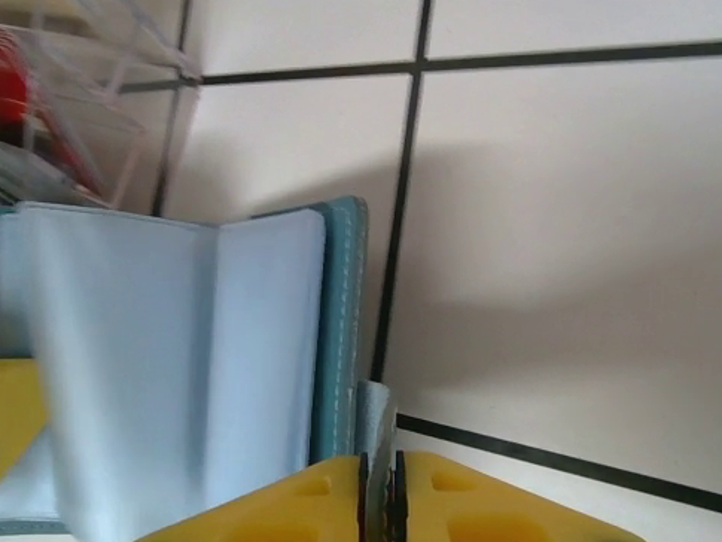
**Which lies at a shorter distance from the camera: the point at (319, 276) or the point at (506, 204)? Use a full sentence.**
Checking the point at (319, 276) against the point at (506, 204), the one with less depth is the point at (319, 276).

**distance from camera to the point at (94, 125)? Tell me briefly.**
The point at (94, 125) sits 8.2 inches from the camera.

**Distance of the point at (246, 425) from the lens? Use a full sentence.**
The point at (246, 425) has a depth from the camera of 5.5 inches.

